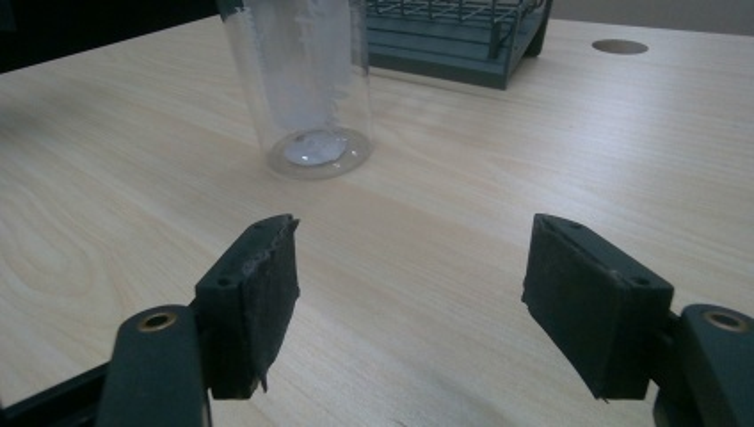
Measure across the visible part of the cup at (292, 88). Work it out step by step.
Actual span ≈ 6.8 cm
Opposite edges: (243, 91), (368, 84)
Apparent span = √((368 - 243)² + (91 - 84)²) = 125 px
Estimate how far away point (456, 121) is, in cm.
27.8
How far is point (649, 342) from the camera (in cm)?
6.7
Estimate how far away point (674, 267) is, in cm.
16.5
